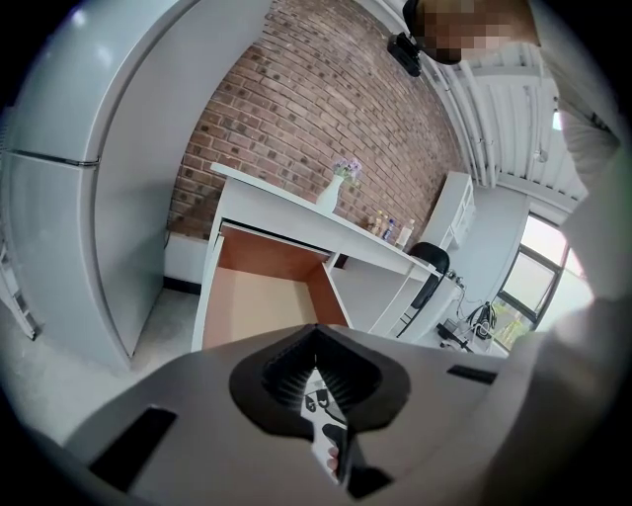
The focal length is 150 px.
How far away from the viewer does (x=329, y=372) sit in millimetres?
85

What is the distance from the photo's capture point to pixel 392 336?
4.362 feet

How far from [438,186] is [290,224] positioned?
2017mm

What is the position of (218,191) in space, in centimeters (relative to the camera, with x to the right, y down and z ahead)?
(-49.6, -31.9, 65.2)

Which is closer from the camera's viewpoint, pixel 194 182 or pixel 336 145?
pixel 194 182

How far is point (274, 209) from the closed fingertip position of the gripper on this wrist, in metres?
0.25

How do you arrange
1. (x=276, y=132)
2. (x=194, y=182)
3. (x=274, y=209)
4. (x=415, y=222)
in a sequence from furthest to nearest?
(x=415, y=222) → (x=276, y=132) → (x=194, y=182) → (x=274, y=209)

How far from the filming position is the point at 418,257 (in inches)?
56.29

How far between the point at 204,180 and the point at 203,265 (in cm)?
45.9

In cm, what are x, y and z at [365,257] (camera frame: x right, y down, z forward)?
(17.3, 1.3, 50.1)

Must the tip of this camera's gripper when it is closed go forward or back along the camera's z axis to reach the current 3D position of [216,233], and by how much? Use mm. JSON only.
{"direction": "forward", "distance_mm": 155}

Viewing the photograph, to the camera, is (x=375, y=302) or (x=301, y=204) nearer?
(x=301, y=204)

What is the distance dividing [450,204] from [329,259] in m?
1.78

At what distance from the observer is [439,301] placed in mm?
1191

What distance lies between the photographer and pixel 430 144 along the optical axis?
3.541ft

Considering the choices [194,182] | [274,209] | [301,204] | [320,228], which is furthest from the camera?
[194,182]

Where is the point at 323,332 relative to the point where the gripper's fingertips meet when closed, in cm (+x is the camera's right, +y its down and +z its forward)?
(-0.3, 0.1, -1.5)

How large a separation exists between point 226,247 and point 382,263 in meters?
0.54

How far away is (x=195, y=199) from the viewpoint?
61.3cm

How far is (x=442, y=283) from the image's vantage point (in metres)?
1.21

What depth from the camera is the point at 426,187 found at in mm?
1300

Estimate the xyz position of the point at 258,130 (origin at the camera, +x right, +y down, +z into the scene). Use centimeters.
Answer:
(-29.0, -61.8, 59.8)

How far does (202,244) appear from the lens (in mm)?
689

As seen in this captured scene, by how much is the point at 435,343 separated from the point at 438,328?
578mm

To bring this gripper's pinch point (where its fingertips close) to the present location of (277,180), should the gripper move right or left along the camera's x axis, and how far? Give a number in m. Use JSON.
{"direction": "left", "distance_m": 0.215}

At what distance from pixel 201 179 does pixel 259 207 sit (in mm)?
616

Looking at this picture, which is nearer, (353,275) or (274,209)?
(274,209)
